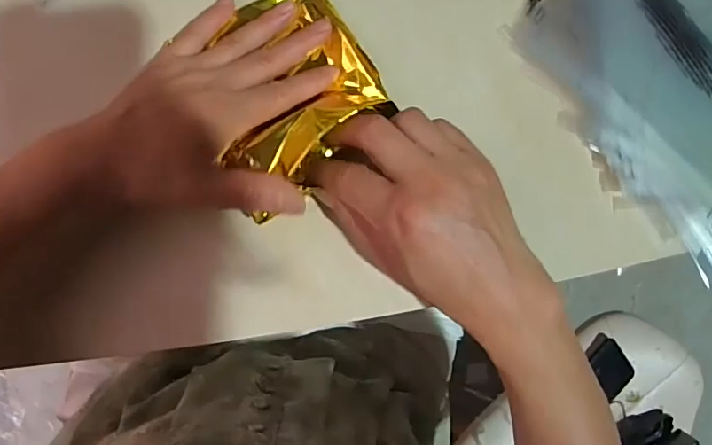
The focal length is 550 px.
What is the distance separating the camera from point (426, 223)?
265mm

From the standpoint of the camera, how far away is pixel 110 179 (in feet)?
0.859

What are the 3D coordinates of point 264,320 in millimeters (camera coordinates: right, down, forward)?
(-55, 60, 327)

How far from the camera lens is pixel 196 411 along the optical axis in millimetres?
367

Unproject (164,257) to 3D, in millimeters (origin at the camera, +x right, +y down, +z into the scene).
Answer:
(-113, 20, 308)

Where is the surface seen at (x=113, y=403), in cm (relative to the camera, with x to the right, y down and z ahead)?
(-18.7, 14.2, 38.0)

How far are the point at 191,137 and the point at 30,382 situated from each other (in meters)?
1.131

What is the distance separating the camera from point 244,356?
1.560ft

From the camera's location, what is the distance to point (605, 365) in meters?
0.701

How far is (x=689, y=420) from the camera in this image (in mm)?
728

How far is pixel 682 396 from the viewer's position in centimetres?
71.9

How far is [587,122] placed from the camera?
0.352m

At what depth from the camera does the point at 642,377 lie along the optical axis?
70.6cm

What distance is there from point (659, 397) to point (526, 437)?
54.2cm
